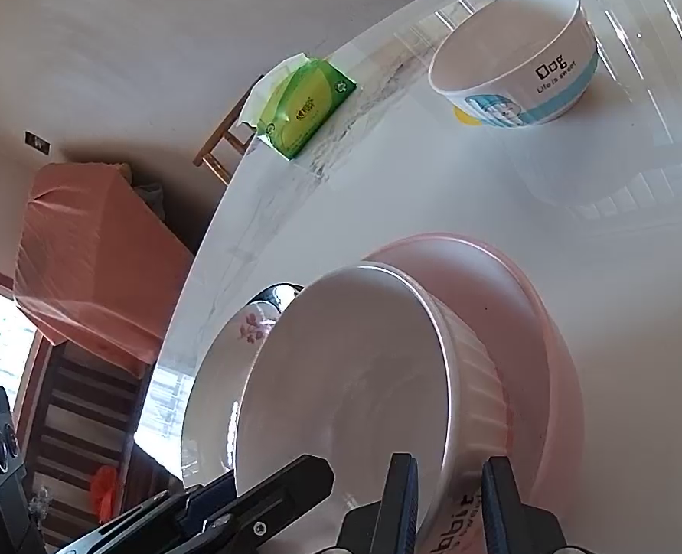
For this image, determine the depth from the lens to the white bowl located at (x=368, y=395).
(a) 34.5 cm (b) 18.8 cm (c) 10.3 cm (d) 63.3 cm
b
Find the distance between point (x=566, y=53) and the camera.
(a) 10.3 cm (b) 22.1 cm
b
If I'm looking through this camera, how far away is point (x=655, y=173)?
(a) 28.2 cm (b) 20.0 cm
b
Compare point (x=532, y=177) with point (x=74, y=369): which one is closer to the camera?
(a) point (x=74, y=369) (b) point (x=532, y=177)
b
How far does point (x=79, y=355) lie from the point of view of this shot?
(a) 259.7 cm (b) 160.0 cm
a
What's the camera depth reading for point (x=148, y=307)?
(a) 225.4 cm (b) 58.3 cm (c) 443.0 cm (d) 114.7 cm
a
